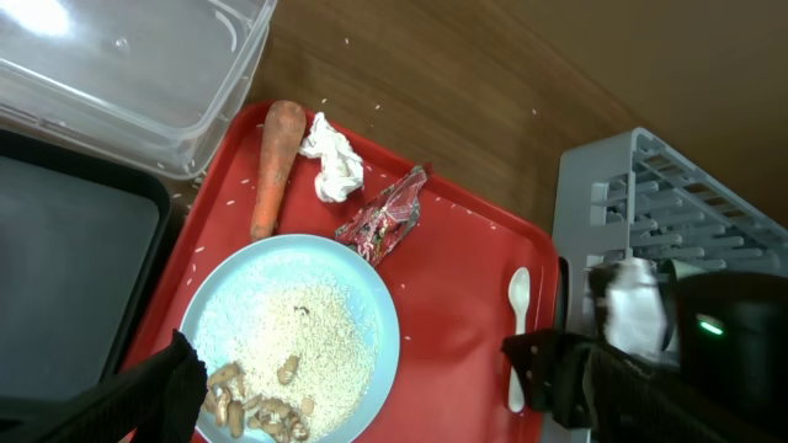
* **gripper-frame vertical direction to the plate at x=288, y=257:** down
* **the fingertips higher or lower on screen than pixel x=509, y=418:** higher
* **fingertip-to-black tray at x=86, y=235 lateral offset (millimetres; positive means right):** -228
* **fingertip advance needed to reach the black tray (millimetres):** 187
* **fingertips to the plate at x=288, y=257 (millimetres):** 272
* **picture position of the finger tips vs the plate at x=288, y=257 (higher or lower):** lower
